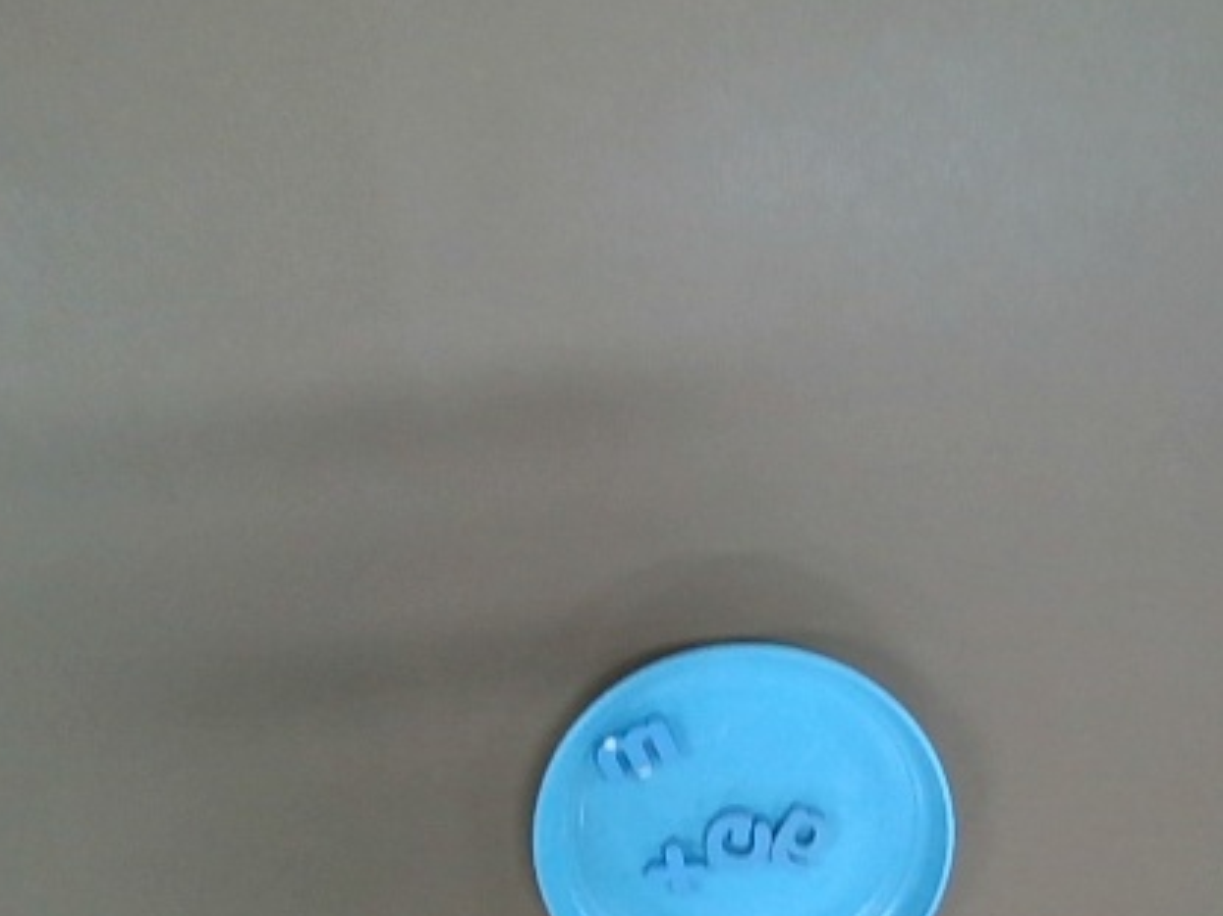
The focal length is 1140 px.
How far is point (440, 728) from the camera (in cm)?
54.0
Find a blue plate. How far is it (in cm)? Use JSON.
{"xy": [744, 835], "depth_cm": 55.1}
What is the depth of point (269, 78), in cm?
46.4
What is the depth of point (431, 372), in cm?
49.7
